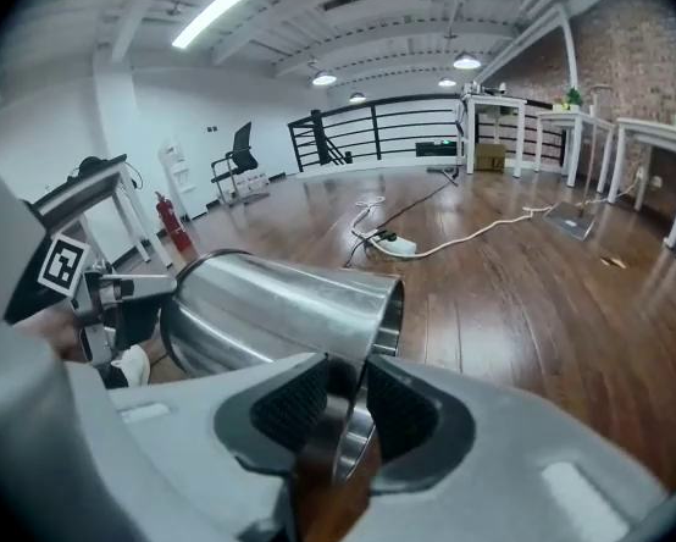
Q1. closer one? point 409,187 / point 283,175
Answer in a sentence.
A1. Point 409,187 is closest.

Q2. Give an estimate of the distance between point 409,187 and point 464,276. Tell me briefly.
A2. ~42.2 inches

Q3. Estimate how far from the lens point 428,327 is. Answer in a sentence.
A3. It's roughly 14.0 inches from the lens.

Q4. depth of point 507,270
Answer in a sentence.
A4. The depth is 16.3 inches.

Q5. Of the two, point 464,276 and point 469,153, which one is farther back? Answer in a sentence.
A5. Point 469,153 lies farther out.

